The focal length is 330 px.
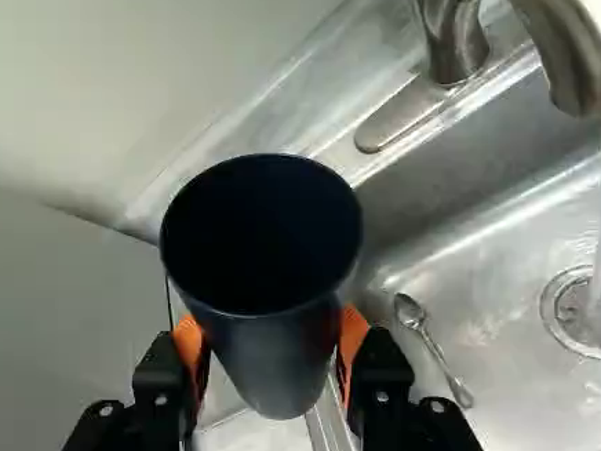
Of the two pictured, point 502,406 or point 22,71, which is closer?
point 22,71

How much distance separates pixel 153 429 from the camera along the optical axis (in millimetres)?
102

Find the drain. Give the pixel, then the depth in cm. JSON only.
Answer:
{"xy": [600, 315], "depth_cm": 42.5}

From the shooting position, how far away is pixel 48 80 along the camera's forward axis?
0.364 m

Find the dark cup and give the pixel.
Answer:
(276, 360)

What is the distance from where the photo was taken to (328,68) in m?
0.438

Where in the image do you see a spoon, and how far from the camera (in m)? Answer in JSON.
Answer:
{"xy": [441, 357], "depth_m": 0.482}

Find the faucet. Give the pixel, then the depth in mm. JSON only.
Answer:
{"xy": [589, 17], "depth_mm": 150}

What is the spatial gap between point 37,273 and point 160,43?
297mm

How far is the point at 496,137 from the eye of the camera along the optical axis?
0.420 meters

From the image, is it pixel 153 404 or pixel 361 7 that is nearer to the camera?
pixel 153 404

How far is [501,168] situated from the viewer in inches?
18.23

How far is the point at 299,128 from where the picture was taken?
1.607ft

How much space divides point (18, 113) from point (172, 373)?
17.12 inches

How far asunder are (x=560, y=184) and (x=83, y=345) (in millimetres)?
637

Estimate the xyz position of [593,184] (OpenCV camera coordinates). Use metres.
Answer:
(0.379, -0.051, 0.467)

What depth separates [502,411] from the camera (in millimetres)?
427

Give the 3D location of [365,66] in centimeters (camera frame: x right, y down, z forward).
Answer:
(8.1, -19.9, 45.0)

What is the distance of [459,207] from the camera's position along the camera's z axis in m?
0.504

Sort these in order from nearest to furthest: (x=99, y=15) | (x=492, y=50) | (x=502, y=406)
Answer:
(x=99, y=15) → (x=492, y=50) → (x=502, y=406)

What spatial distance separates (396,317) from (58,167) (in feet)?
1.805
